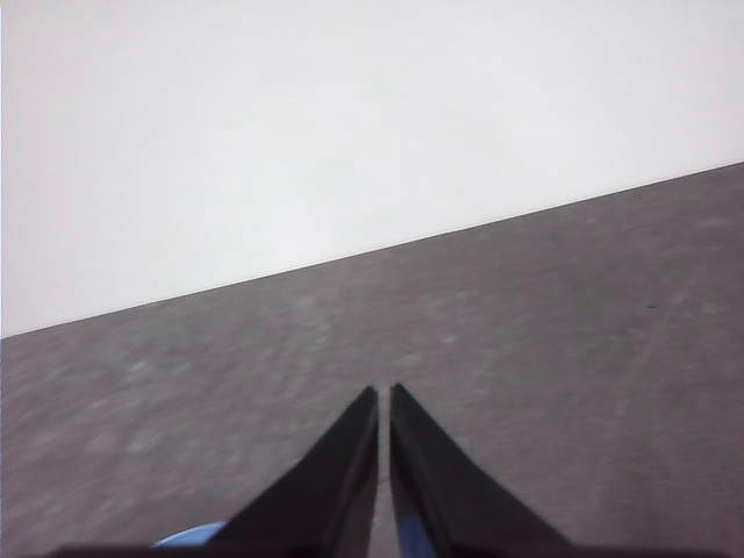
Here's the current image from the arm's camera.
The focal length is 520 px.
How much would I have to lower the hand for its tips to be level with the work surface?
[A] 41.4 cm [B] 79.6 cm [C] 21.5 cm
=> C
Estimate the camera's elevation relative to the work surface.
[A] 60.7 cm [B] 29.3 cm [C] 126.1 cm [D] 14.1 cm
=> B
